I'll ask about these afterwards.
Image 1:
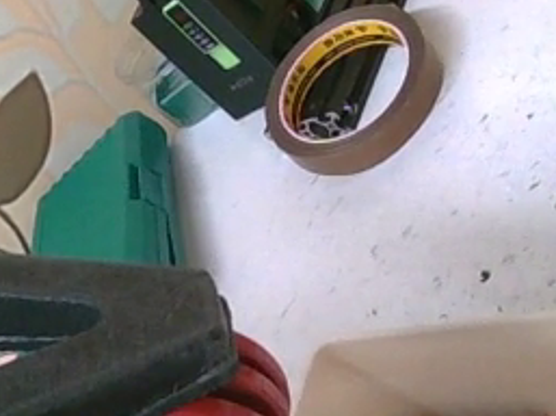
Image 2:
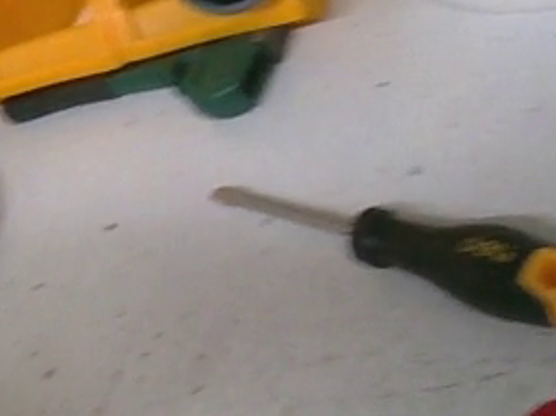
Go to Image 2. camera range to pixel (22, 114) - 21 inches.
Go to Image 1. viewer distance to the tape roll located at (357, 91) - 20 inches.
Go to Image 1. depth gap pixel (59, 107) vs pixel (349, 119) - 8 inches.
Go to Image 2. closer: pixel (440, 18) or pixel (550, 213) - Pixel (550, 213).
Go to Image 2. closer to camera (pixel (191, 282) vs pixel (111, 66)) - Pixel (191, 282).
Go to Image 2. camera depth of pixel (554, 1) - 14 inches.
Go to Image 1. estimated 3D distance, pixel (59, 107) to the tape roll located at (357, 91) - 12 inches.
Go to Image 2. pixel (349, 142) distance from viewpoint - 15 inches.
